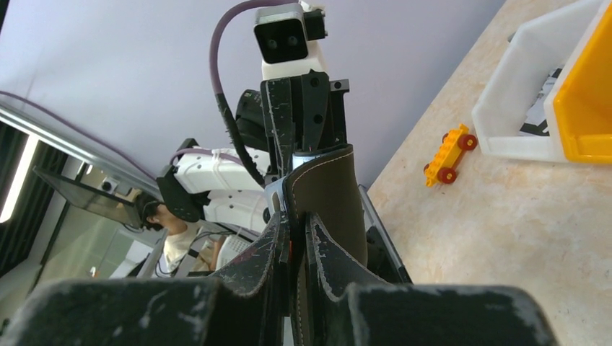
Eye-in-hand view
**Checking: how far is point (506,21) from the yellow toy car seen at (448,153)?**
~0.327 meters.

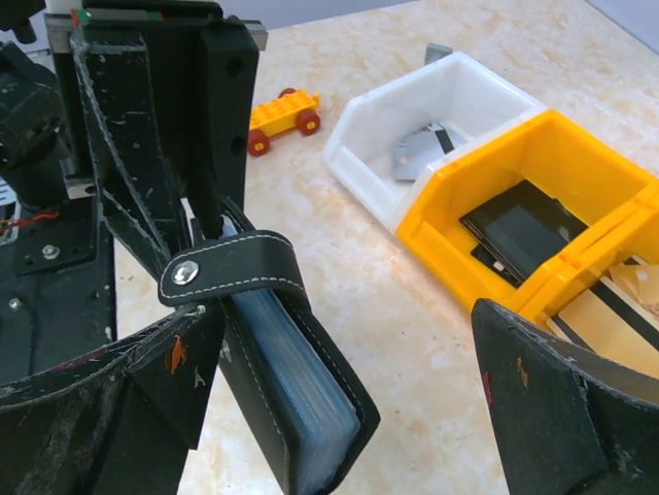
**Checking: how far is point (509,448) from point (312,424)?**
~0.055 meters.

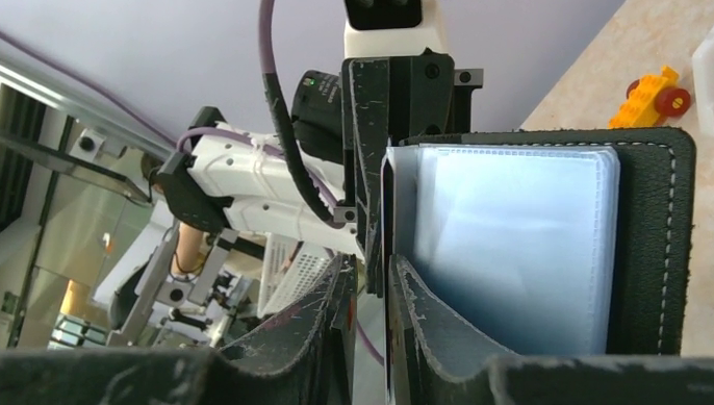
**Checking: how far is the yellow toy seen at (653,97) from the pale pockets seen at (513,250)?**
~0.396 meters.

